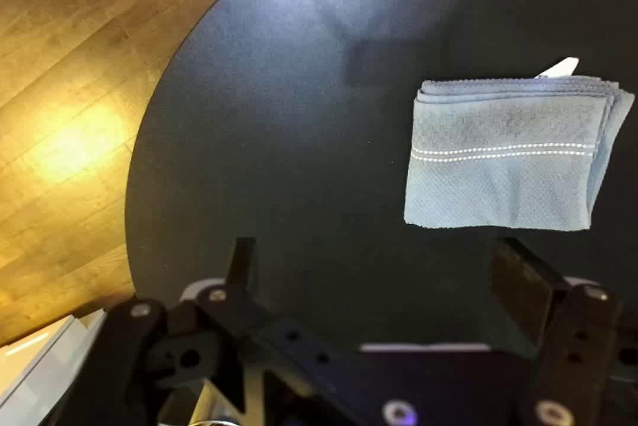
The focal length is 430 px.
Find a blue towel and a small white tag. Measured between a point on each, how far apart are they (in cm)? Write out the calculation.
Blue towel: pixel (497, 172), depth ≈ 50.0 cm
Small white tag: pixel (561, 66), depth ≈ 46.9 cm
Gap in the image plane ≈ 12.4 cm
Depth gap = 50.0 - 46.9 = 3.1 cm
Distance = sqrt(gap in the image plane^2 + depth gap^2) = sqrt(12.4^2 + 3.1^2) = 12.8 cm
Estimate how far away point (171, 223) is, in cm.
64.0
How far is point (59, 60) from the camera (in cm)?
135.7
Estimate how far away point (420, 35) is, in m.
0.475
